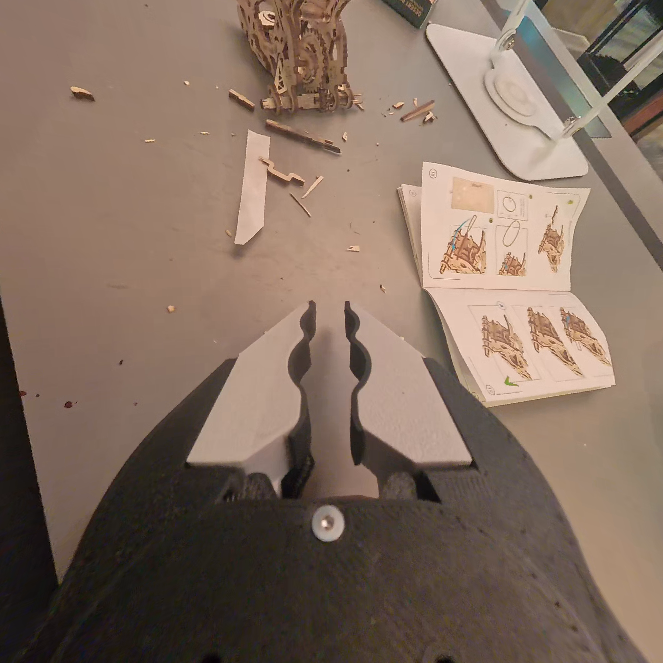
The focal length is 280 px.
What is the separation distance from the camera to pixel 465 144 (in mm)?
278

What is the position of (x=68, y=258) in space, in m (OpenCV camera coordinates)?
(-0.124, -0.035, 0.132)

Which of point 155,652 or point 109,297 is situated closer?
point 155,652

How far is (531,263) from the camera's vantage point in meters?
0.234

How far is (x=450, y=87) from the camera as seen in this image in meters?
0.304

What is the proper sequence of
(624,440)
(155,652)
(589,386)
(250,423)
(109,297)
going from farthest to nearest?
(624,440) > (589,386) > (109,297) > (250,423) > (155,652)

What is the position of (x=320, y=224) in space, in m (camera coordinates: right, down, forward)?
(-0.008, -0.072, 0.188)

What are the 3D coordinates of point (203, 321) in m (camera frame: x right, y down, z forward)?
(-0.066, -0.005, 0.144)

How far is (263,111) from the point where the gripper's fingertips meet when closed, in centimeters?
16.2

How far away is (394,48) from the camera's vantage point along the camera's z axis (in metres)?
0.290

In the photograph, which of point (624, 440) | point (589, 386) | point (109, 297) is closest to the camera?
point (109, 297)

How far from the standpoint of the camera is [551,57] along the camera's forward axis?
438mm

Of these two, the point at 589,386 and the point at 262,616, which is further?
the point at 589,386

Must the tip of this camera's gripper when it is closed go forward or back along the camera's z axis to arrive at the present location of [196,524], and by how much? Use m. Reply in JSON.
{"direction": "back", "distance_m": 0.103}

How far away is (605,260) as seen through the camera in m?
0.298

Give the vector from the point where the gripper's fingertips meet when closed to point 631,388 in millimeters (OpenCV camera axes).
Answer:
(261, 65, 90)

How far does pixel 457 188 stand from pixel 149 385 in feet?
0.765

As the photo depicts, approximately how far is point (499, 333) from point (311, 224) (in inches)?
5.79

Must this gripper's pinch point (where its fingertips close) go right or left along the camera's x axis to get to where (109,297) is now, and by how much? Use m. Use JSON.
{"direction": "left", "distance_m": 0.106}

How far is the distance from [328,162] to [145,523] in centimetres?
22.8

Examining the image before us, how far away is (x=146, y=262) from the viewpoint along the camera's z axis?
143 mm

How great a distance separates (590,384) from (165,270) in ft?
0.921

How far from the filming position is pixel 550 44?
0.458m

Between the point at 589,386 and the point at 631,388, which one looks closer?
the point at 589,386

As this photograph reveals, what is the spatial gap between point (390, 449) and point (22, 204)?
7.67 inches

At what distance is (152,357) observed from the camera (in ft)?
0.428

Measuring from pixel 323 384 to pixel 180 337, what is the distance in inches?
3.03
